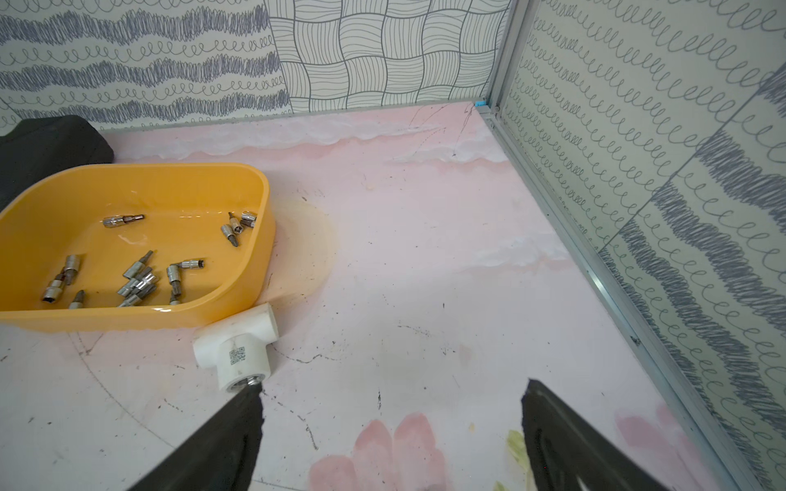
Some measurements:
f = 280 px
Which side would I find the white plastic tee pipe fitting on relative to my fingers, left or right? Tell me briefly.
Left, as far as I can tell.

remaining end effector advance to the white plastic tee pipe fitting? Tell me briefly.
Estimated 10 centimeters.

